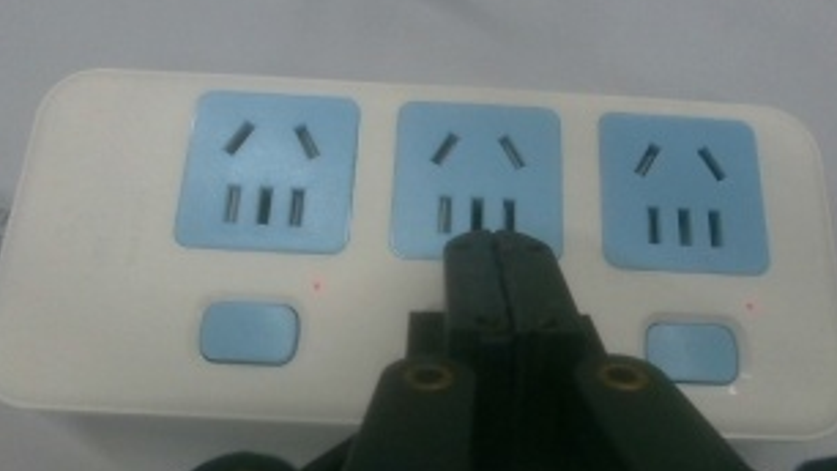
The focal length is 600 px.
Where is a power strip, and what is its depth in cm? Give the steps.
Location: (242, 206)
Edge pixels: (9, 236), (834, 277)
Apparent size = sqrt((834 - 9)**2 + (277 - 236)**2) = 826 px
True size ~ 16.3 cm
Distance from the camera = focal length * true size / apparent size = 600 * 16.3 / 826 = 11.8 cm
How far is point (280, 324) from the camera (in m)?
0.111
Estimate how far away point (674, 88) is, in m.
0.163
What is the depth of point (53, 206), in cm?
11.6
